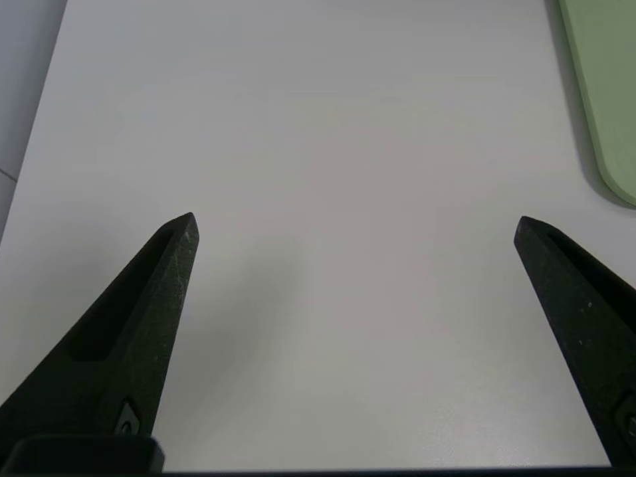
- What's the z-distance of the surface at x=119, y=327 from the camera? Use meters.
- 0.082 m
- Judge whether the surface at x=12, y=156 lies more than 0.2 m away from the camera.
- Yes
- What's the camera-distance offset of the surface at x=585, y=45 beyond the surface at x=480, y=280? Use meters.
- 0.063 m
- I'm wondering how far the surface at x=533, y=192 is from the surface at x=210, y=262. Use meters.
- 0.232 m
